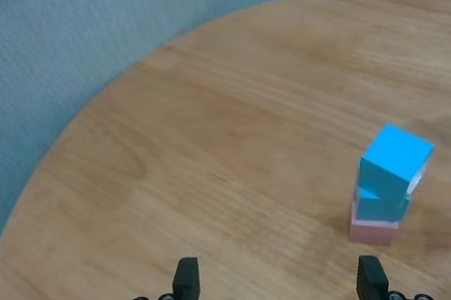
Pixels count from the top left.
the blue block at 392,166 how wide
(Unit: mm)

33 mm

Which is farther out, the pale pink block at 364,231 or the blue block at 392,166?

The pale pink block

